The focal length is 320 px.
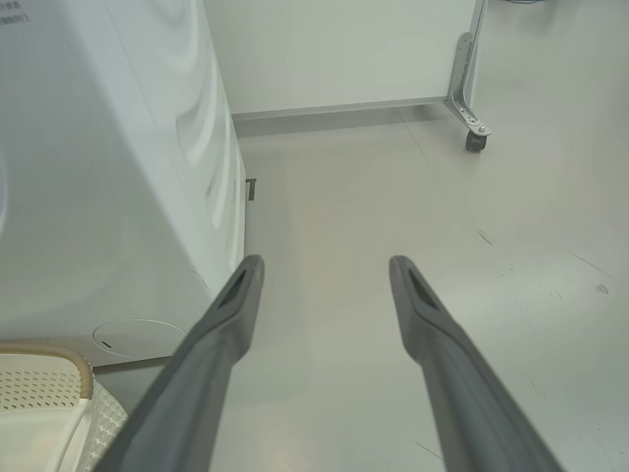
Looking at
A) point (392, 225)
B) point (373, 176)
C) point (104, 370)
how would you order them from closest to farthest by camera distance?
point (104, 370)
point (392, 225)
point (373, 176)

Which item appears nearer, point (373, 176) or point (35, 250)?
point (35, 250)

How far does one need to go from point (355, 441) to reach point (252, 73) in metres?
0.784

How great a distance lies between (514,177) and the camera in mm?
735

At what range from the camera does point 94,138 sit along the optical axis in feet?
0.716

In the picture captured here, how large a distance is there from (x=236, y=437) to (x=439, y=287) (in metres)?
0.379

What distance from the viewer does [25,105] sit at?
0.197m

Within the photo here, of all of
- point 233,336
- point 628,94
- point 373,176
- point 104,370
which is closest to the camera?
point 233,336

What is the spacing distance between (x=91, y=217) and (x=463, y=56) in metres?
0.888

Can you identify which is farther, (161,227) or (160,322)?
(160,322)

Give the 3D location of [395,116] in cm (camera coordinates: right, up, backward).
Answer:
(24.2, 36.0, -99.6)

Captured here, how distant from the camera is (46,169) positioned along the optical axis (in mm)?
226

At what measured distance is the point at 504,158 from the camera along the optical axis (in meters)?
0.792

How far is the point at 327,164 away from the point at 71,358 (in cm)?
66.3

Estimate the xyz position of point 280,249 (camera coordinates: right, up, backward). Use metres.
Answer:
(-0.067, -0.026, -0.620)

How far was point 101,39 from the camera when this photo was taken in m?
0.195

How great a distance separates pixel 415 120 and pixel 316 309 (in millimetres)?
704

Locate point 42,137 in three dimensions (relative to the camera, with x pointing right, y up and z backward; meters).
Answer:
(-0.180, 0.066, -0.211)

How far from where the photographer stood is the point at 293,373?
437 mm

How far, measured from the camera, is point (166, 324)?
37.7cm

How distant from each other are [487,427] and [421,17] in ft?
2.942

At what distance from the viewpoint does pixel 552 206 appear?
0.654 metres

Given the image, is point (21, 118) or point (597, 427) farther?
point (597, 427)
